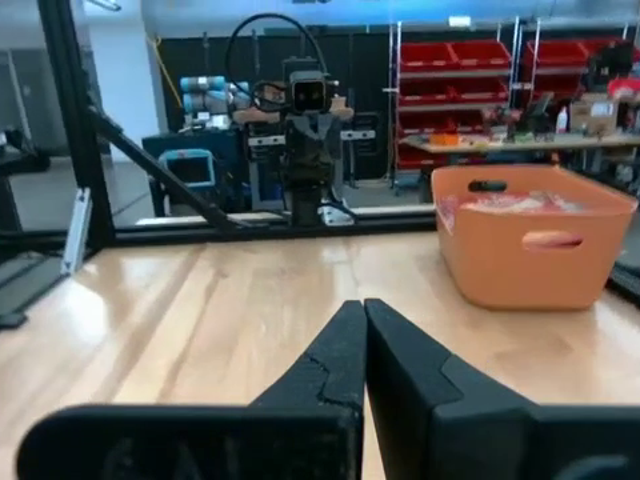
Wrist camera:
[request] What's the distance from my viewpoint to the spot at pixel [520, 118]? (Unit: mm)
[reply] 3270 millimeters, roughly.
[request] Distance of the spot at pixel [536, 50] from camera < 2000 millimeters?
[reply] no
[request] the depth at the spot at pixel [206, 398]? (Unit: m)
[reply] The depth is 0.363 meters.
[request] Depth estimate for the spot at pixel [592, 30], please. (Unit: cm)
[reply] It's roughly 408.4 centimeters from the lens.
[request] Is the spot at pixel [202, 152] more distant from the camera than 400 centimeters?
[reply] no
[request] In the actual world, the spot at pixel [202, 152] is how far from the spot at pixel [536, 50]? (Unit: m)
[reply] Best guess: 3.238 meters.
